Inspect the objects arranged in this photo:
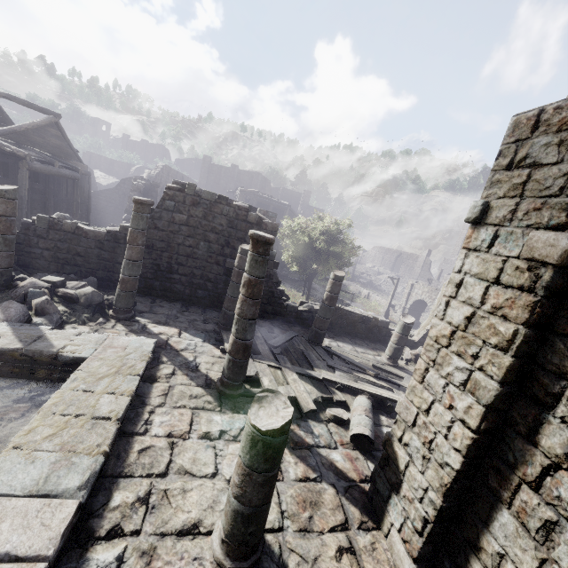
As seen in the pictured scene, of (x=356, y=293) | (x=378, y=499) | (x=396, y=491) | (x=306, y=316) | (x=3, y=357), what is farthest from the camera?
(x=356, y=293)

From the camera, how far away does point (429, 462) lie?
400 cm

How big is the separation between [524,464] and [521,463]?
3 centimetres

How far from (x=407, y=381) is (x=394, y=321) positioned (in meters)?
22.9

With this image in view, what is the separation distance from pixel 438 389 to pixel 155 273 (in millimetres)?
10999

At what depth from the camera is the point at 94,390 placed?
541cm

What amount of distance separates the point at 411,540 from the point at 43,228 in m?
13.8

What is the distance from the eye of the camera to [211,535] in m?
3.84

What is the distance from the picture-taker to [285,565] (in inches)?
150

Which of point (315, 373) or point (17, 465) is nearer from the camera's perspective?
point (17, 465)

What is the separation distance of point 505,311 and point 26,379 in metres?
8.78

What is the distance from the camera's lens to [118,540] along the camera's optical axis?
11.6 feet

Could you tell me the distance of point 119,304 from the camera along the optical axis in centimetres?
921

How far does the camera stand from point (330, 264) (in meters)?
22.6

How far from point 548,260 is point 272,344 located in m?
7.80

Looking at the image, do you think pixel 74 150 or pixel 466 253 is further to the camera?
pixel 74 150

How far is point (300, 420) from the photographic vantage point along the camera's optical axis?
684 cm

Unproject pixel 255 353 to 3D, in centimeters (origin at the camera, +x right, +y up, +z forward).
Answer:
(-93, -225, 917)

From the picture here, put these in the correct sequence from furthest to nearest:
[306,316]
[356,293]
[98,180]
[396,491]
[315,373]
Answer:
[98,180] → [356,293] → [306,316] → [315,373] → [396,491]

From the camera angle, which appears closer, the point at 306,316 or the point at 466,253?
the point at 466,253

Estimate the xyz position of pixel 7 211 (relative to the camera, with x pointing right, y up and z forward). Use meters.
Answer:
(-7.77, 2.03, 7.98)

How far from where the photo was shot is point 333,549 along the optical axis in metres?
4.18

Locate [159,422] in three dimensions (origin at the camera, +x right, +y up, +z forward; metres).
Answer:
(-2.42, -2.70, 5.52)
